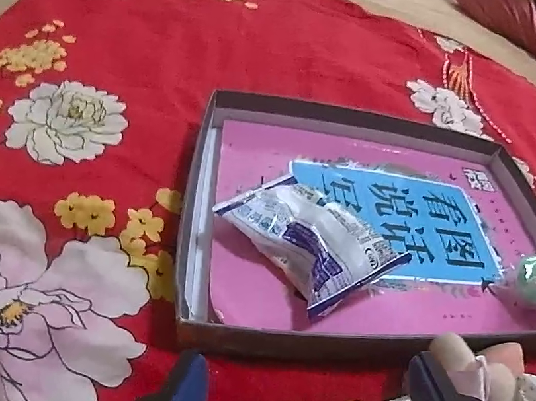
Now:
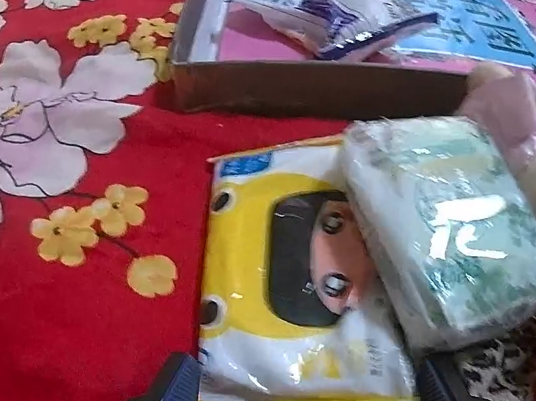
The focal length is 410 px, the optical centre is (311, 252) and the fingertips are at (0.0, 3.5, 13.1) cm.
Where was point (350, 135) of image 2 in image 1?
out of view
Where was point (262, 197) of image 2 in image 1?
out of view
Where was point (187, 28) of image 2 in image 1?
[182, 249]
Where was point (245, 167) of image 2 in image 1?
out of view
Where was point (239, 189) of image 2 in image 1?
out of view
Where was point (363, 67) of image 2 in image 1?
[344, 337]
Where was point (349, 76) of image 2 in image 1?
[331, 344]
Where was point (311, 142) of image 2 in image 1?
out of view
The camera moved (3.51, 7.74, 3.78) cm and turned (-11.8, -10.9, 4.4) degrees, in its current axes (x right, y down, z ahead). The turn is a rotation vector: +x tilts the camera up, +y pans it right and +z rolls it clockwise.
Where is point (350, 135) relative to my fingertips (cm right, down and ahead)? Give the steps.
Match in image 1: out of view, so can't triangulate
Depth by eye: about 13.6 cm
Right of the camera = (x - centre x) * depth / focal length = (350 - 311) * 13.6 / 410 = 1.3 cm
Down from the camera = (y - centre y) * depth / focal length = (135 - 252) * 13.6 / 410 = -3.9 cm
From the fingertips = (right, down, depth) - fingertips = (1.3, -3.9, 13.6) - (0.0, 3.5, 13.1) = (1.3, -7.4, 0.5) cm
Between the fingers? no
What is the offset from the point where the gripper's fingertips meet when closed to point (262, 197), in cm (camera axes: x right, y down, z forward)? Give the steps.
Match in image 1: out of view, so can't triangulate
Depth by eye: about 14.4 cm
Right of the camera = (x - centre x) * depth / focal length = (262 - 311) * 14.4 / 410 = -1.7 cm
Down from the camera = (y - centre y) * depth / focal length = (197 - 252) * 14.4 / 410 = -1.9 cm
From the fingertips = (right, down, depth) - fingertips = (-1.7, -1.9, 14.4) - (0.0, 3.5, 13.1) = (-1.7, -5.4, 1.3) cm
Between the fingers? no
